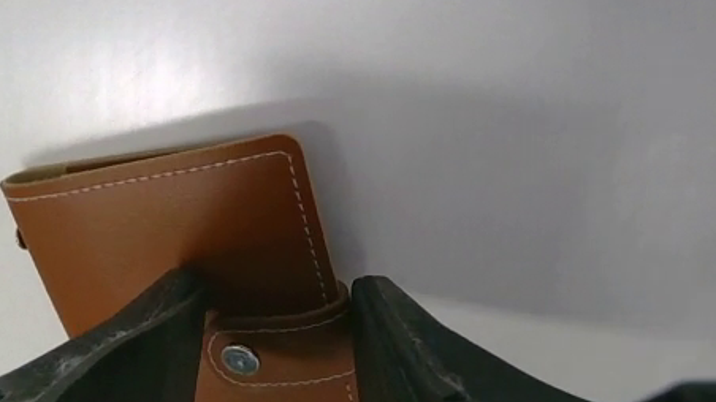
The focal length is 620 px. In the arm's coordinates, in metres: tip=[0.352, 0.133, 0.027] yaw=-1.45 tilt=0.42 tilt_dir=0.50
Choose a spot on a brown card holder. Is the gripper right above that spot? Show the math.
Brown card holder: pixel (225, 211)
Where the gripper would land: (282, 290)
Error right in the picture ≈ -0.012 m
Error up in the picture ≈ 0.022 m
Picture right, in the arm's axes = (cos(yaw), sin(yaw)) = (cos(-1.45), sin(-1.45)) = (0.121, -0.993)
Picture up, in the arm's axes = (-sin(yaw), cos(yaw)) = (0.993, 0.121)
Move = error right × picture right + error up × picture up = -0.012 × (0.121, -0.993) + 0.022 × (0.993, 0.121) = (0.020, 0.015) m
Goal = tip + move = (0.352, 0.133) + (0.020, 0.015) = (0.372, 0.148) m
Distance to move = √(0.020² + 0.015²) = 0.025 m
Lined up (within 0.02 m)? 0.025 ≥ 0.02, so no
